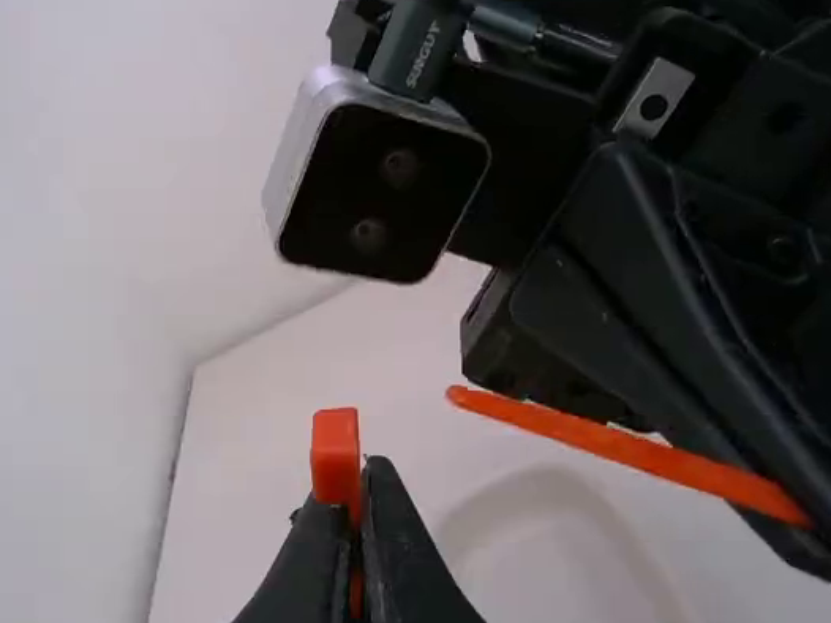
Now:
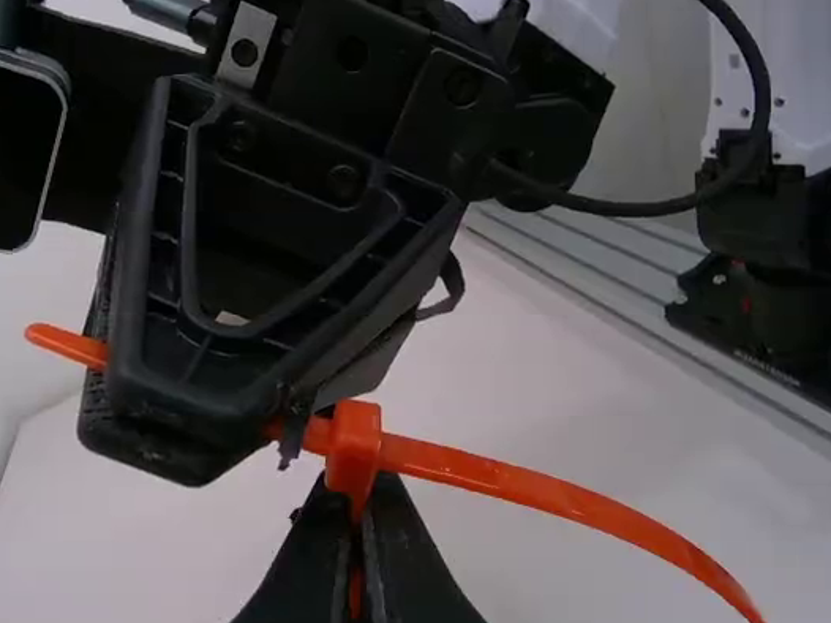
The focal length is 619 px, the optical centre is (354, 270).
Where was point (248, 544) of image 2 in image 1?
[409, 469]
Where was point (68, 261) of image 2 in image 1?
[229, 227]
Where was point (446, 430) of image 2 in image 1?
hidden
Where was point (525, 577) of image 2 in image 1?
[671, 500]
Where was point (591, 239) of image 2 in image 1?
hidden
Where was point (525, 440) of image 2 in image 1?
hidden
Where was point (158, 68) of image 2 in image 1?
moved
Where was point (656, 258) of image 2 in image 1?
hidden
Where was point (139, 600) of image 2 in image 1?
hidden
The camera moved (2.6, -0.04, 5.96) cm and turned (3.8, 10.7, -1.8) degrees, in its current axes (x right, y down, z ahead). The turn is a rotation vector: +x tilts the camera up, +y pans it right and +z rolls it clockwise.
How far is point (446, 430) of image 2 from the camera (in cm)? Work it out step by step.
Same point in image 1: hidden, so can't triangulate
Estimated depth ≈ 54.9 cm
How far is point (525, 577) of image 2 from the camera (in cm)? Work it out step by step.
Same point in image 1: (671, 500)
Lens distortion: small
With the camera's turn undone = (671, 500) rotated by (-3.8, -10.7, 1.8) degrees = (535, 537)
Parallax in y = 537 - 577 = -40 px
Pixels from centre = 537 - 270 = 267 px
Depth = (focal length × move down - pixels from centre × move ahead) / parallax = (619 × (-0.04) - 267 × 5.96) / (-40) = (-24.76 - 1591.32) / (-40) = -1616.08 / (-40) = 40.4 cm
